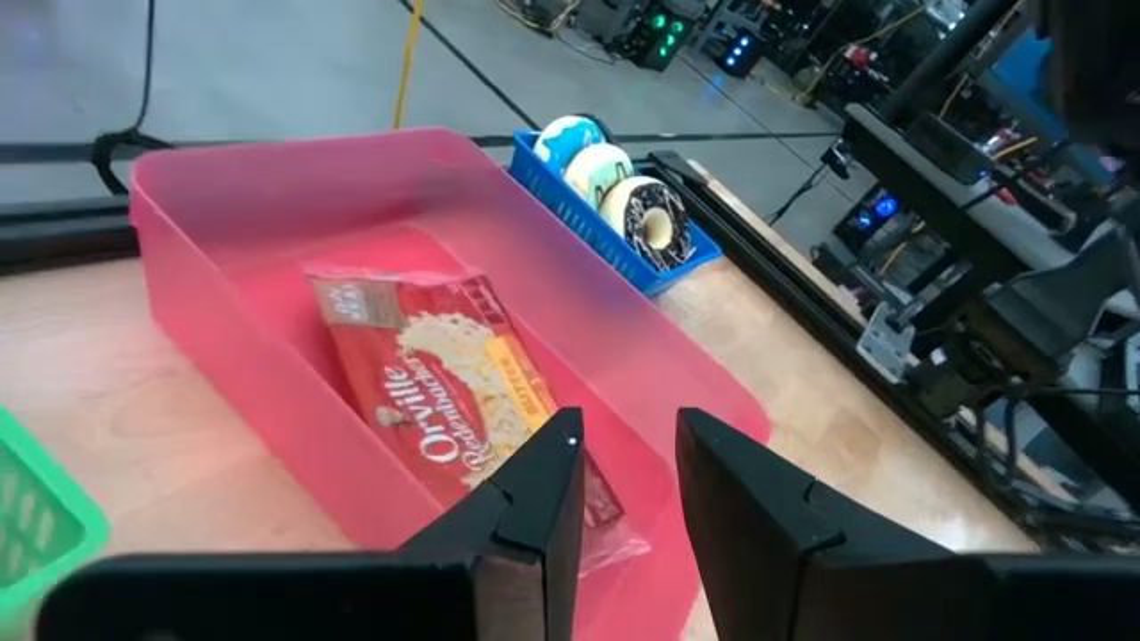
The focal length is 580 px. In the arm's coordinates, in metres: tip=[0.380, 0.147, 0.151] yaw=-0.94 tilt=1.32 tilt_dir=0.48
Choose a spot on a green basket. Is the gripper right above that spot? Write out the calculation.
Green basket: pixel (54, 522)
Going straight down, the gripper lands: below the image
Offset right in the image ≈ -0.100 m
Offset up in the image ≈ 0.010 m
Image right, in the arm's axes = (cos(yaw), sin(yaw)) = (cos(-0.94), sin(-0.94)) = (0.590, -0.808)
Image up, in the arm's axes = (-sin(yaw), cos(yaw)) = (0.808, 0.590)
Move = offset right × image right + offset up × image up = -0.100 × (0.590, -0.808) + 0.010 × (0.808, 0.590) = (-0.051, 0.087) m
Goal = tip + move = (0.380, 0.147) + (-0.051, 0.087) = (0.329, 0.234) m
Distance to move = √((-0.051)² + 0.087²) = 0.101 m
Lined up (within 0.02 m)? 0.101 ≥ 0.02, so no
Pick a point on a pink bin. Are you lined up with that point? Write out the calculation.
Pink bin: pixel (394, 202)
Going straight down, the gripper lands: below the image
Offset right in the image ≈ -0.070 m
Offset up in the image ≈ 0.248 m
Image right, in the arm's axes = (cos(yaw), sin(yaw)) = (cos(-0.94), sin(-0.94)) = (0.590, -0.808)
Image up, in the arm's axes = (-sin(yaw), cos(yaw)) = (0.808, 0.590)
Move = offset right × image right + offset up × image up = -0.070 × (0.590, -0.808) + 0.248 × (0.808, 0.590) = (0.159, 0.203) m
Goal = tip + move = (0.380, 0.147) + (0.159, 0.203) = (0.539, 0.350) m
Distance to move = √(0.159² + 0.203²) = 0.258 m
Lined up (within 0.02 m)? 0.258 ≥ 0.02, so no
